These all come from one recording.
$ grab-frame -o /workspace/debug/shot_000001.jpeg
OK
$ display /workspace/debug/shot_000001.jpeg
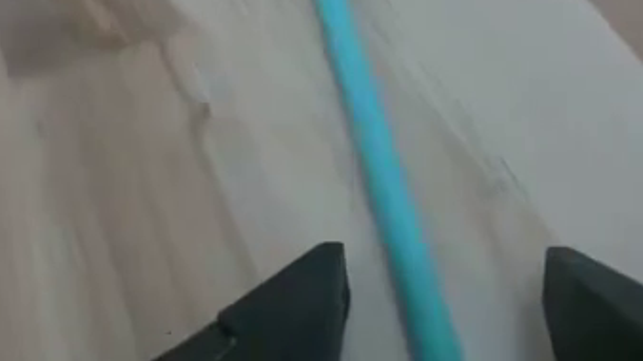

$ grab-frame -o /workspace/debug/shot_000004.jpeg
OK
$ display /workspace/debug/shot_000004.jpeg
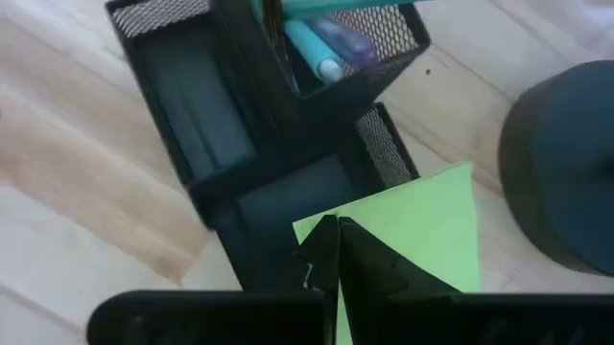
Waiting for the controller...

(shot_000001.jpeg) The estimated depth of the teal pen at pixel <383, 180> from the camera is 11 cm.
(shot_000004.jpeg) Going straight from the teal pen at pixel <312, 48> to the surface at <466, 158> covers 15 cm.
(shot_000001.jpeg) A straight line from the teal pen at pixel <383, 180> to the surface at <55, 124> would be 6 cm long.
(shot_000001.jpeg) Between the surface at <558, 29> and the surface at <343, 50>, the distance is 5 cm.
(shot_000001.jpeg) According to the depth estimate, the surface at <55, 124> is 12 cm from the camera.
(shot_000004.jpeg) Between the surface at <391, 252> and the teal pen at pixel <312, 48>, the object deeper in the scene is the teal pen at pixel <312, 48>.
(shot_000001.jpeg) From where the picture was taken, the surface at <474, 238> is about 11 cm away.
